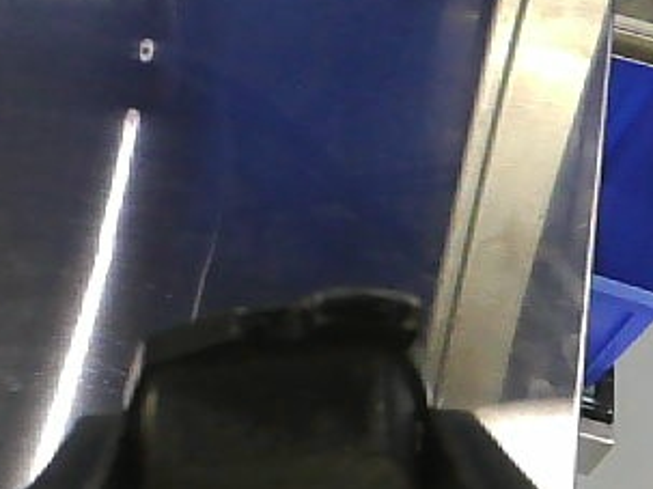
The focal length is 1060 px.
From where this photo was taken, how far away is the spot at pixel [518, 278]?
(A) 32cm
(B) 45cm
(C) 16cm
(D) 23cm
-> (B)
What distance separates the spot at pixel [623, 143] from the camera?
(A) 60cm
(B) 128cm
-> (B)
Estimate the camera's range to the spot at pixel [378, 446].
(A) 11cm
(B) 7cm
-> (A)
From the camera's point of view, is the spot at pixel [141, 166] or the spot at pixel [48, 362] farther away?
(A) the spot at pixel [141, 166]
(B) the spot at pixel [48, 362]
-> (A)
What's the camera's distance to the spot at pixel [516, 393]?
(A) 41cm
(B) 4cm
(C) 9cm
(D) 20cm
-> (A)
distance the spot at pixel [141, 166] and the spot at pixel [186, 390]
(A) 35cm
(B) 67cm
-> (A)
